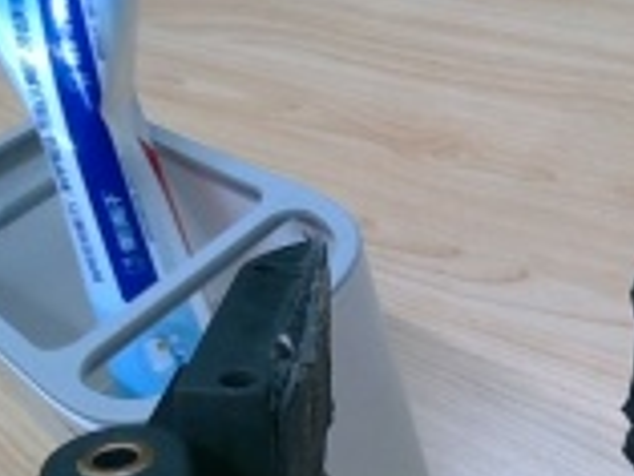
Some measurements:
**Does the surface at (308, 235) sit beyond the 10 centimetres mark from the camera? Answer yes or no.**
Yes.

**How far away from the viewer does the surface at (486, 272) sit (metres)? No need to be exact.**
Roughly 0.34 metres.

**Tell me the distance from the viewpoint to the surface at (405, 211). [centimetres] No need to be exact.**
Roughly 39 centimetres.

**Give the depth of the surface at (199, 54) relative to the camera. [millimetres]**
Roughly 569 millimetres.

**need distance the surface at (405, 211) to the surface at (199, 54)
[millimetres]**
Roughly 235 millimetres.

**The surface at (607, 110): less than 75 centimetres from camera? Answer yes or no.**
Yes.

